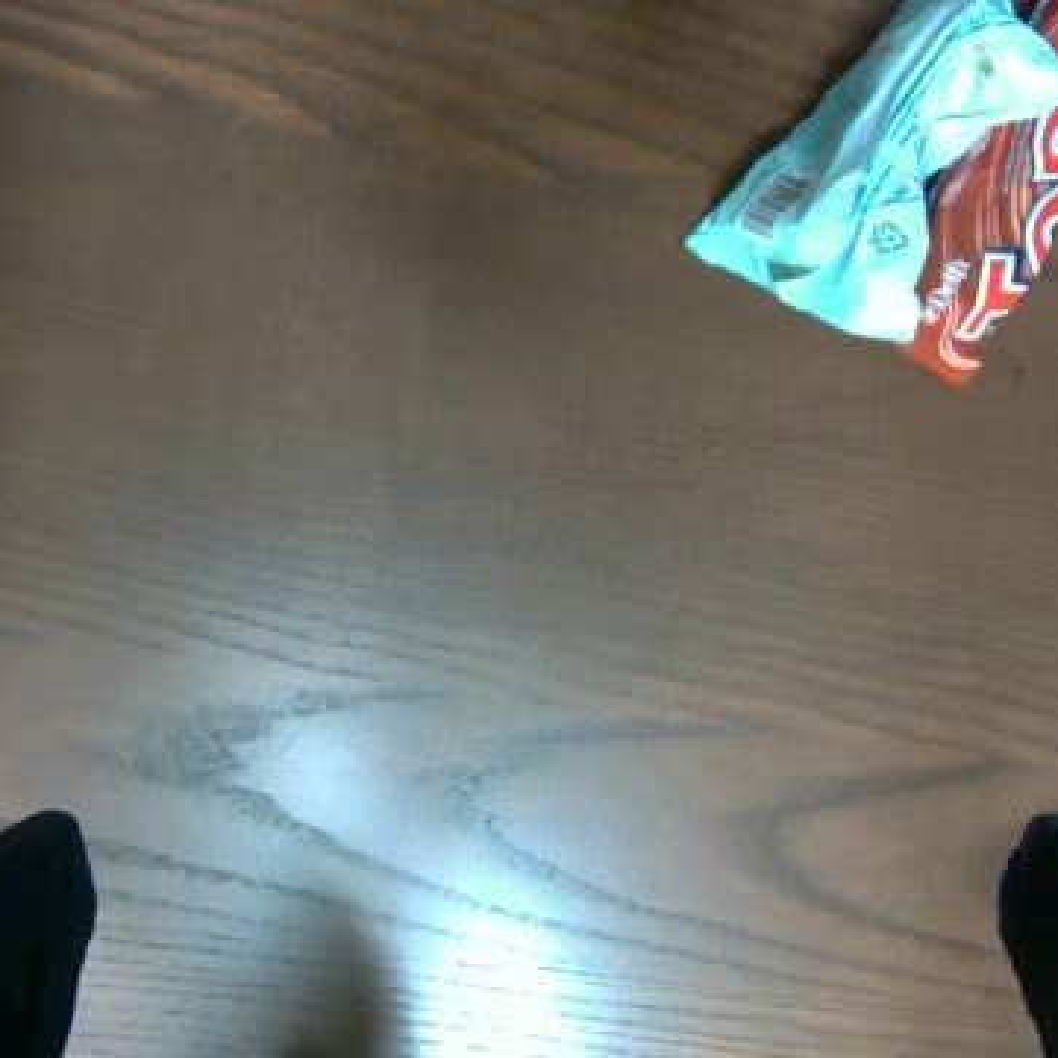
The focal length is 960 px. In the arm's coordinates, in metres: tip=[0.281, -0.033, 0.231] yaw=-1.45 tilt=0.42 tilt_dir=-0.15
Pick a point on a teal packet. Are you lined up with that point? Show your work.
Teal packet: at (815, 230)
Going straight down, the gripper lands at: (460, 591)
Offset right in the picture ≈ 0.107 m
Offset up in the picture ≈ 0.117 m
Picture right, in the arm's axes = (cos(yaw), sin(yaw)) = (cos(-1.45), sin(-1.45)) = (0.121, -0.993)
Picture up, in the arm's axes = (-sin(yaw), cos(yaw)) = (0.993, 0.121)
Move = offset right × picture right + offset up × picture up = 0.107 × (0.121, -0.993) + 0.117 × (0.993, 0.121) = (0.129, -0.092) m
Target = tip + move = (0.281, -0.033) + (0.129, -0.092) = (0.410, -0.125) m
Distance to move = √(0.129² + (-0.092)²) = 0.158 m
Lined up (within 0.02 m)? 0.158 ≥ 0.02, so no
